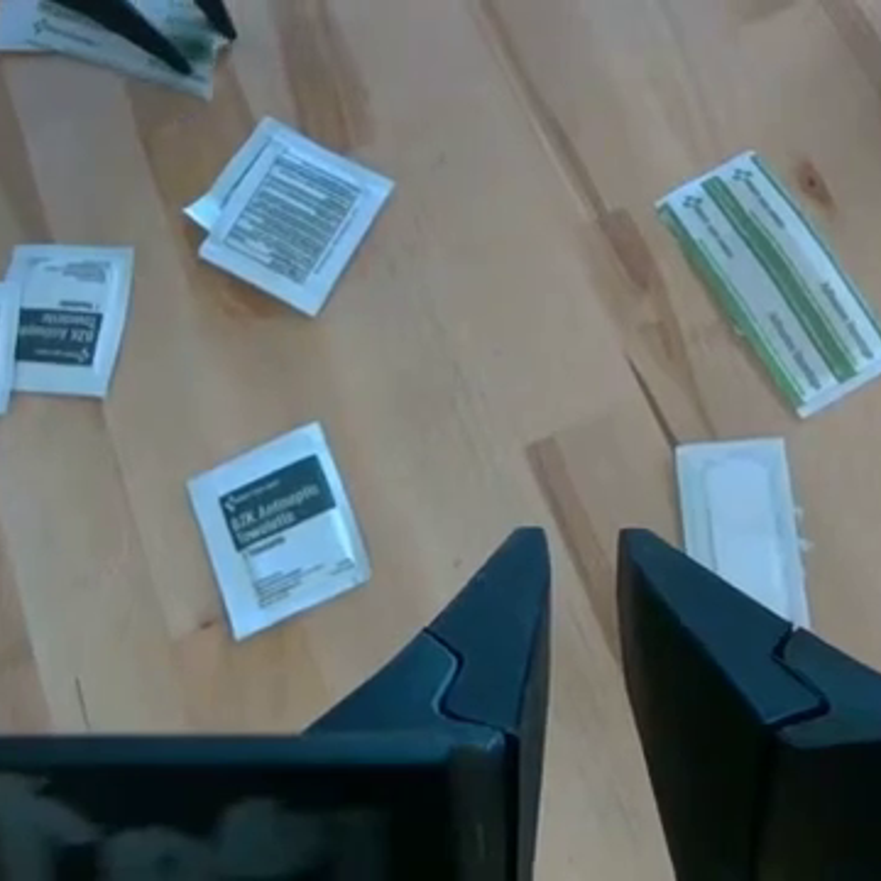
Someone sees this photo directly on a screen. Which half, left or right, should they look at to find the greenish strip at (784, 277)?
right
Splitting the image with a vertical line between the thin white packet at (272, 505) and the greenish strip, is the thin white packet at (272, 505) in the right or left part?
left
